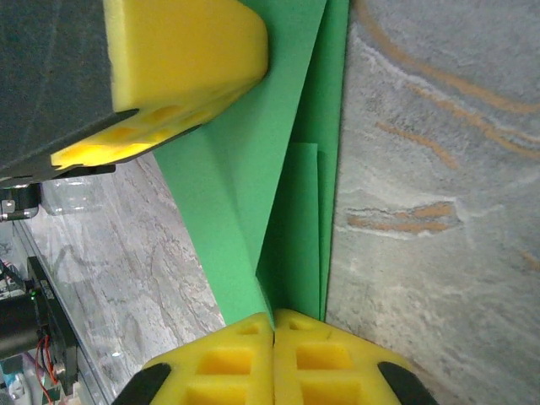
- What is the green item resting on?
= A grey marbled surface
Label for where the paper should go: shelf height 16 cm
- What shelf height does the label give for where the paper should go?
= The label gives a shelf height of 16 cm.
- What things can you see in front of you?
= I can see yellow gripper fingers, green paper, a grey marbled surface, a black and yellow object, and some dark equipment with wires.
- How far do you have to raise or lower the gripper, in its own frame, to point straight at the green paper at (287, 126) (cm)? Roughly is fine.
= up: 5
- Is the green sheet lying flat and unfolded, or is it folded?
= Folded
